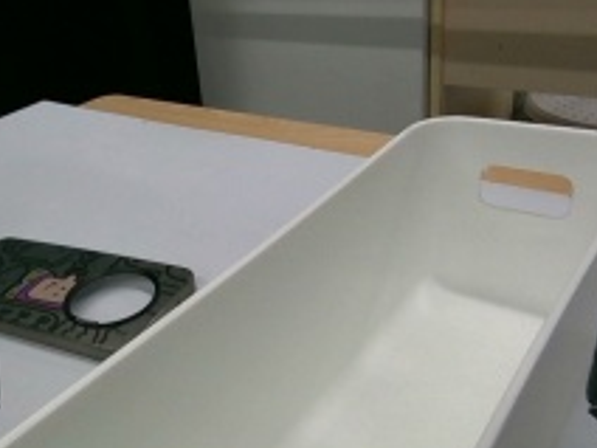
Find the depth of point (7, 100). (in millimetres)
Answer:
Looks like 1169mm.
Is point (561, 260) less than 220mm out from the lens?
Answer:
No.
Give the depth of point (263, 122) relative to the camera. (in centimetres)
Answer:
Roughly 64.8cm.
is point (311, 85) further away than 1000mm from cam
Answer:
Yes.
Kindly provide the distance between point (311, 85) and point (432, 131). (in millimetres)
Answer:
About 1448mm.
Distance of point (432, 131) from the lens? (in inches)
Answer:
11.6in from the camera.
